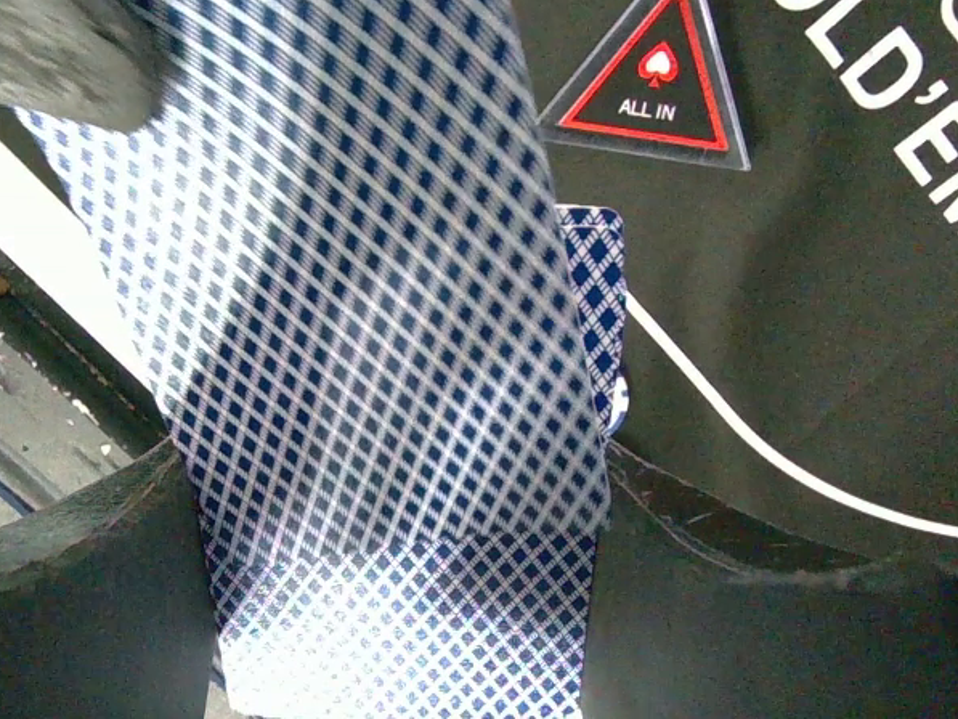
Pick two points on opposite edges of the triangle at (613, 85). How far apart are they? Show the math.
True size ≈ 5.3 cm
Edges: (550, 103), (719, 57)
Size in pixels = √((719 - 550)² + (103 - 57)²) = 175 px
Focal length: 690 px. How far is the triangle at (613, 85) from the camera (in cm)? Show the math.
Depth = focal length × true size / size in pixels = 690 × 5.3 / 175 = 20.9 cm
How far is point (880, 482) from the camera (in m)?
0.257
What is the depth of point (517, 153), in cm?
8.2
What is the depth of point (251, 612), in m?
0.114
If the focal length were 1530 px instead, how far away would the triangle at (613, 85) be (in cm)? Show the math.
Depth = focal length × true size / size in pixels = 1530 × 5.3 / 175 = 46.3 cm
